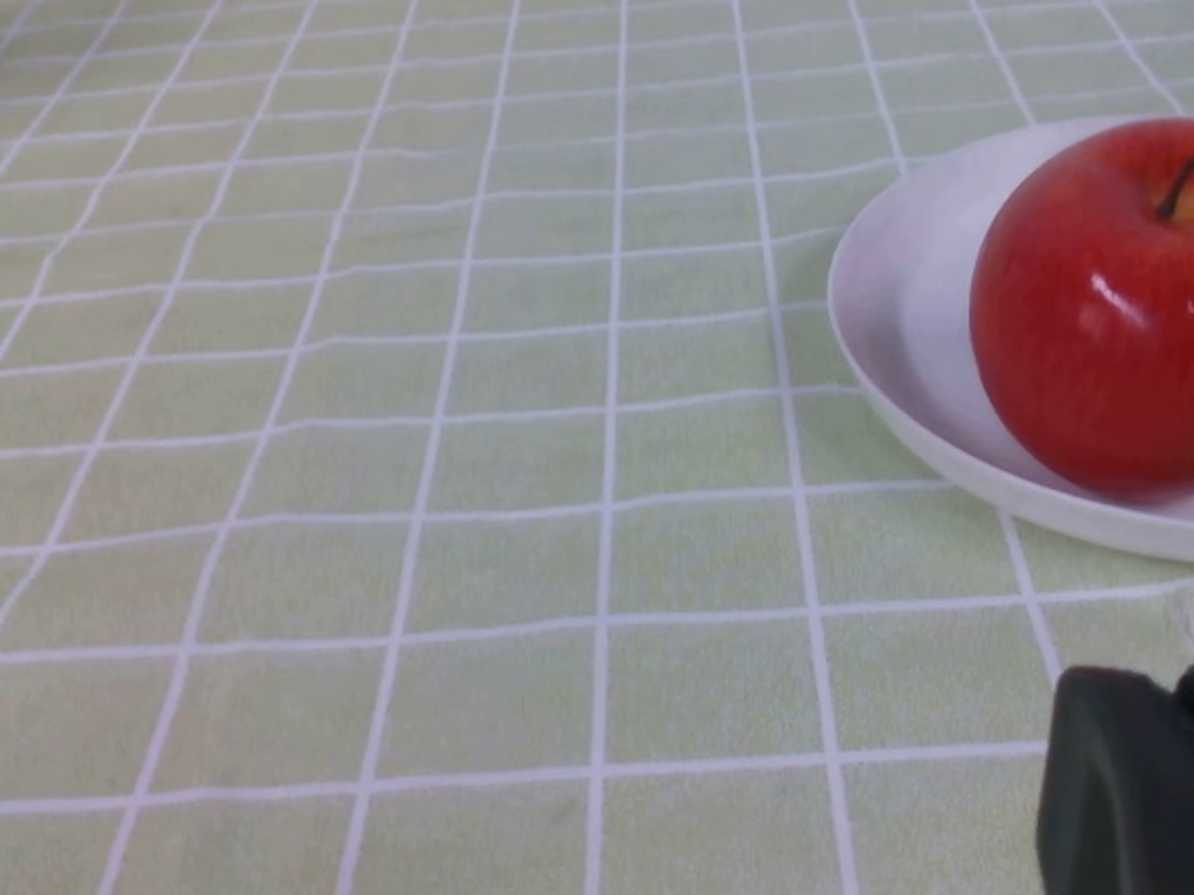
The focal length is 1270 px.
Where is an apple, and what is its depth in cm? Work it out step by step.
Pixel: (1161, 272)
Edges: (1157, 118), (1157, 501)
Apparent size = 501 − 118 = 383 px
Physical size ≈ 8.3 cm
Distance = focal length × physical size / apparent size = 1270 × 8.3 / 383 = 27.5 cm
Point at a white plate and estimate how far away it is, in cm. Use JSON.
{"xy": [898, 282], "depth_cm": 37.2}
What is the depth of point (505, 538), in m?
0.315
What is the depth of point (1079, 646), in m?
0.276
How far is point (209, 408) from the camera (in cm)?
36.5
